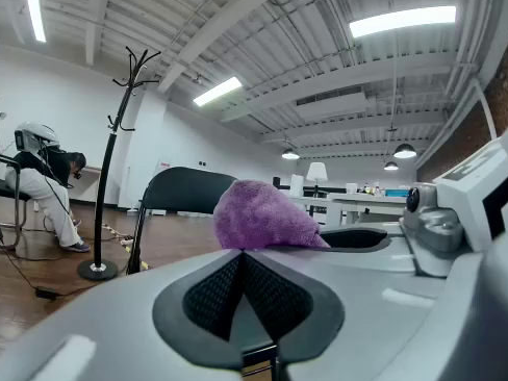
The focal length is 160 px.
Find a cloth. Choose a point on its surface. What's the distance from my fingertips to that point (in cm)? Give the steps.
Where the fingertips would meet: pixel (249, 246), depth ~ 11.0 cm
Cloth: pixel (264, 217), depth ~ 12.1 cm
Forward = object depth - fingertip depth = 12.1 - 11.0 = 1.1 cm
Right of the fingertips ~ 1.3 cm
Down from the fingertips ~ -1.9 cm
Distance = sqrt(forward**2 + right**2 + down**2) = sqrt(1.1**2 + 1.3**2 + (-1.9)**2) = 2.6 cm
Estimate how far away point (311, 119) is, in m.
3.689
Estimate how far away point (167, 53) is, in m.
2.175
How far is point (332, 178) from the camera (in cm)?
486.1
